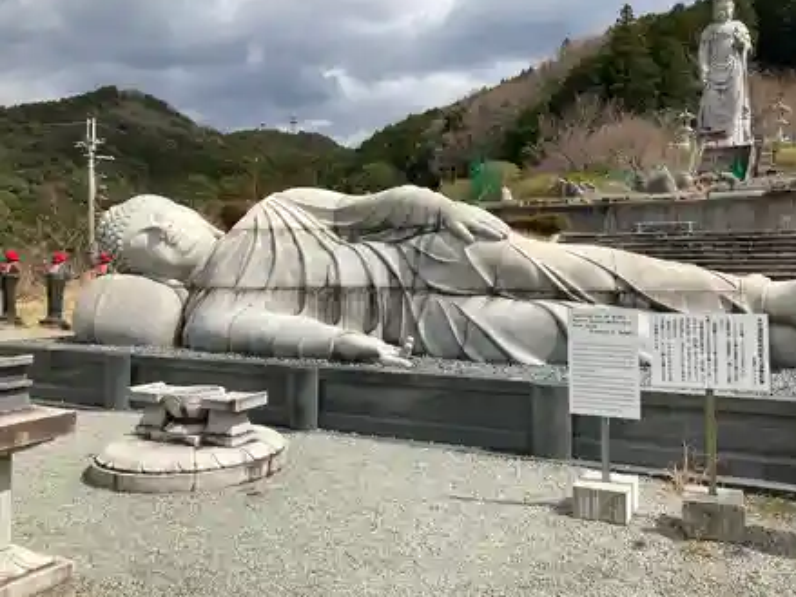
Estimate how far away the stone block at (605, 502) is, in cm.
419.5
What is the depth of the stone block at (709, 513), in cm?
392.8
